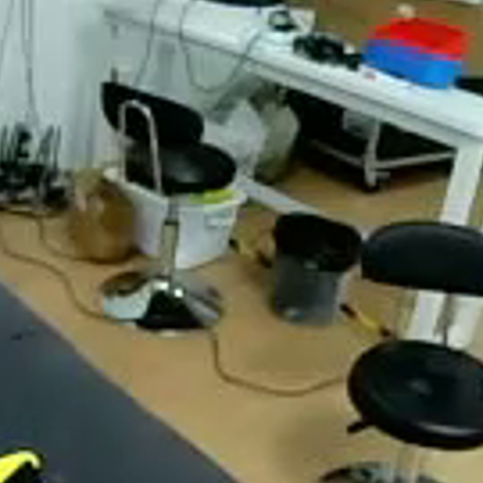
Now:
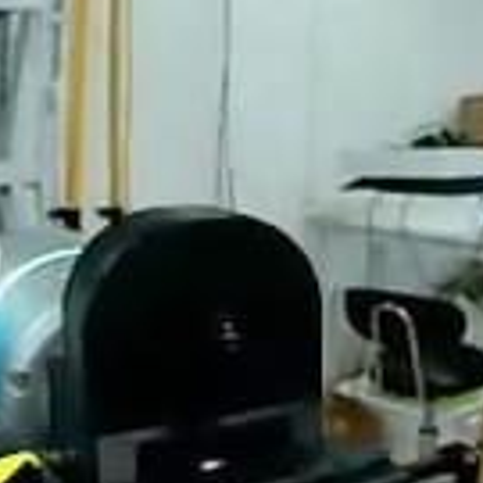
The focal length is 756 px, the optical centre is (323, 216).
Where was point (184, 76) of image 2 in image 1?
out of view
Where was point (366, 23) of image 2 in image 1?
out of view
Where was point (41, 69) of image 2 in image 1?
out of view
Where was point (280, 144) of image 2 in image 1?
out of view
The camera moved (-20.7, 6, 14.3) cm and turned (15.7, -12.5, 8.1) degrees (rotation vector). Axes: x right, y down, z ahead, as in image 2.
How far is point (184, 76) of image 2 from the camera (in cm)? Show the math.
Same point in image 1: out of view, so can't triangulate
Depth ≈ 248.7 cm
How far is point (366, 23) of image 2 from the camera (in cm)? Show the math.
Same point in image 1: out of view, so can't triangulate
Depth ≈ 299.1 cm
